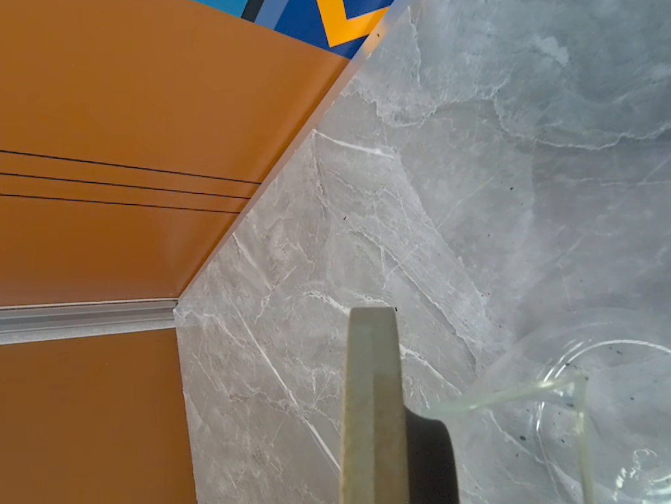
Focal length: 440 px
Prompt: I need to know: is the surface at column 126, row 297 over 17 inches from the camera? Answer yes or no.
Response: Yes.

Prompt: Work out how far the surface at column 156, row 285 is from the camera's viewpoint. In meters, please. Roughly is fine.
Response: Around 0.78 meters.

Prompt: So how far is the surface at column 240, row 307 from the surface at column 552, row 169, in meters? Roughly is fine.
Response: About 0.42 meters.

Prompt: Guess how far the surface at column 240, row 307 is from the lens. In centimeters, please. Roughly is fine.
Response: Maybe 55 centimeters.

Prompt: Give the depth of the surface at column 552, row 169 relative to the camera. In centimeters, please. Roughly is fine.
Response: Depth: 21 centimeters.

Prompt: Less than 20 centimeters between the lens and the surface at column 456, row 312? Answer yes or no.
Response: No.

